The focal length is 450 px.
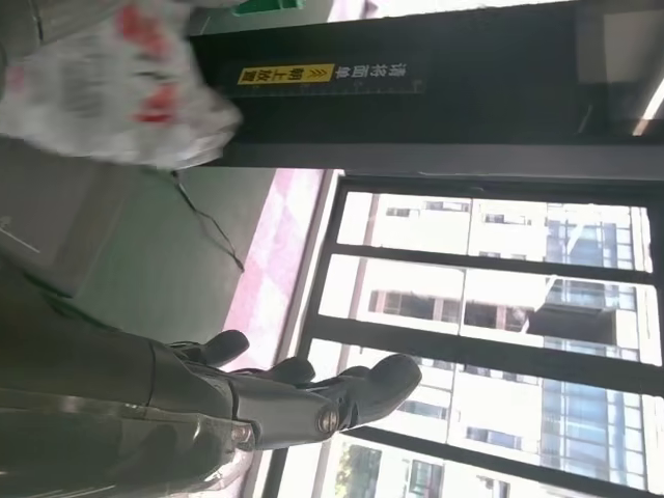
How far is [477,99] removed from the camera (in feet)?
1.109

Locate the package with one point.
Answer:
(117, 93)

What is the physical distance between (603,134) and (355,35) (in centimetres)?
21.5

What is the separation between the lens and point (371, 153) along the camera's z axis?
35.4cm

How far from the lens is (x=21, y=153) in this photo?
0.334 meters

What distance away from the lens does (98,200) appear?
1.335 ft

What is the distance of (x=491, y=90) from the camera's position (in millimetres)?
338

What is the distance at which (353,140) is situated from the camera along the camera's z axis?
13.80 inches

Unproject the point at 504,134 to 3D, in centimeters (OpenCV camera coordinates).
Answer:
(11.9, -8.0, 32.1)

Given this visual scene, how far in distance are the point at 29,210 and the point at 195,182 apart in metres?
0.279

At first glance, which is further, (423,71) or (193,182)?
(193,182)

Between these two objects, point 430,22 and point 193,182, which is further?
point 193,182

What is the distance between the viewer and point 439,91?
0.349 meters

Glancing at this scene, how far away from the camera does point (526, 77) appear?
335 mm

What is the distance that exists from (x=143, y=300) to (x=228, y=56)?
30.1cm

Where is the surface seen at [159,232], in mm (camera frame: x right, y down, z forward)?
(-218, -20, 548)

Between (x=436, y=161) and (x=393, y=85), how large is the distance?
2.85 inches
